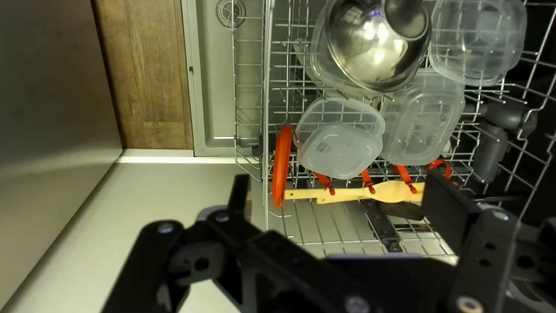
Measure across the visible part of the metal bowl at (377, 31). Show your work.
Actual span ≈ 15.6 cm
Opposite edges: (329, 46), (427, 46)
Apparent span = 427 - 329 = 98 px
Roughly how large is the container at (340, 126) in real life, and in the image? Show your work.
Actual span ≈ 16.4 cm
Opposite edges: (298, 123), (380, 151)
Apparent span = √((380 - 298)² + (151 - 123)²) = 87 px
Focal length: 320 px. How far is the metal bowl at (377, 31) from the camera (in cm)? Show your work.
Distance from the camera = focal length · actual span / apparent span = 320 · 15.6 / 98 = 50.9 cm
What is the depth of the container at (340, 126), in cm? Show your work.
Distance from the camera = focal length · actual span / apparent span = 320 · 16.4 / 87 = 60.3 cm
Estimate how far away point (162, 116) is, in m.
1.16
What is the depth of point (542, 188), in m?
0.62
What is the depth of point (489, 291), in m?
0.07
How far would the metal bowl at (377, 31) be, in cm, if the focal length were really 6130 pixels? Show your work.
Distance from the camera = focal length · actual span / apparent span = 6130 · 15.6 / 98 = 975.8 cm
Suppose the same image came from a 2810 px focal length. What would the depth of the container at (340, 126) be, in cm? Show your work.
Distance from the camera = focal length · actual span / apparent span = 2810 · 16.4 / 87 = 529.7 cm
